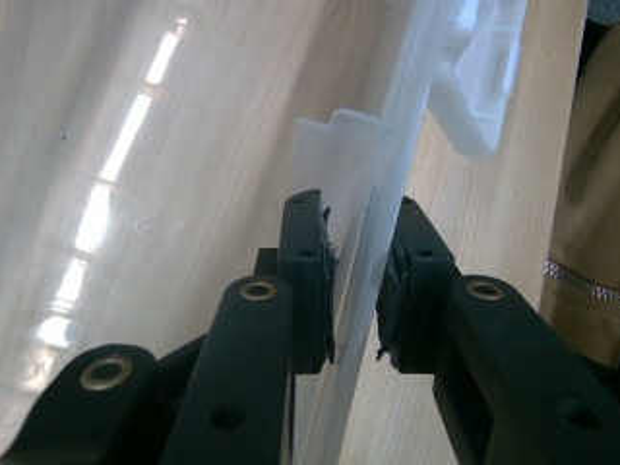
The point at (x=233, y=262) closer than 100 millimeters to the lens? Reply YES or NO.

NO.

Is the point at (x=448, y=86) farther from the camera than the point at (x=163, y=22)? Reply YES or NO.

NO.

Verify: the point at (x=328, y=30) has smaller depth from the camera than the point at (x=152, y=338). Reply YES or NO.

NO.

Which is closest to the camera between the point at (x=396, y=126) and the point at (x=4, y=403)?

point at (x=396, y=126)

